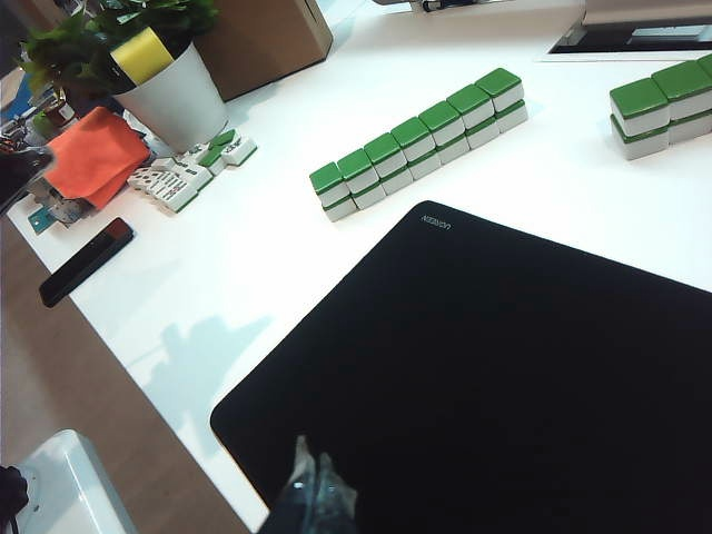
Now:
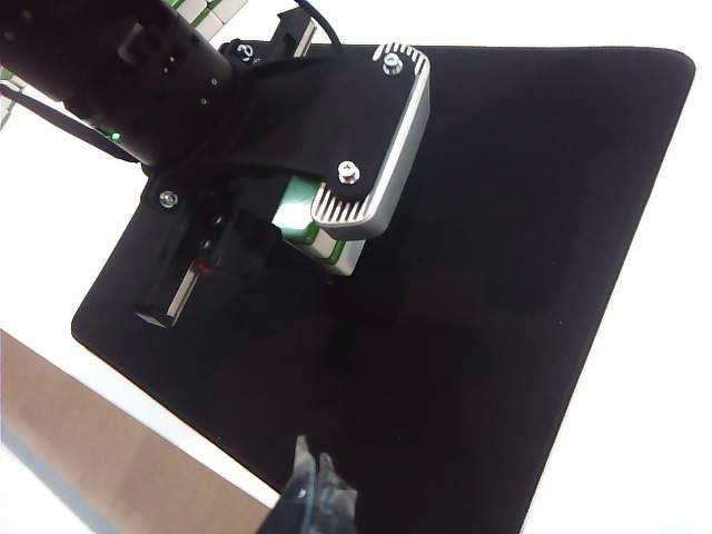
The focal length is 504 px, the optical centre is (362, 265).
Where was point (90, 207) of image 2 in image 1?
[254, 305]
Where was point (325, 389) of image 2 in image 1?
out of view
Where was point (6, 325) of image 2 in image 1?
[147, 389]
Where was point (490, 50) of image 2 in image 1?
[692, 291]
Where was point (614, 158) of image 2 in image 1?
out of view
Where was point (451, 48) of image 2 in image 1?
[649, 275]
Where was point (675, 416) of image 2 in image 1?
out of view
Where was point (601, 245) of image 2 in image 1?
out of view
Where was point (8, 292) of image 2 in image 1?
[157, 357]
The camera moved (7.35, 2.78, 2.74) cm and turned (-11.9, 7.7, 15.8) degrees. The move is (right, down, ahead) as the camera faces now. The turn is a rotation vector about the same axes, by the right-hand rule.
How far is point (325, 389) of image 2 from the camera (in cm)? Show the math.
In image 1: out of view, so can't triangulate
Depth ≈ 27.3 cm
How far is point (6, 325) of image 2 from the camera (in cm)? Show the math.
In image 1: (147, 389)
Lens distortion: small
Without the rotation = (147, 389) rotated by (11.9, -7.7, -15.8) degrees = (103, 351)
Disparity in x = 103 - 6 = 97 px
Pixels from centre = 103 - 362 = -259 px
Depth = (focal length * move right - pixels from centre * move ahead) / disparity = (504 * 7.35 - (-259) * 2.74) / 97 = (3704.4 - (-709.66)) / 97 = 4414.06 / 97 = 45.5 cm
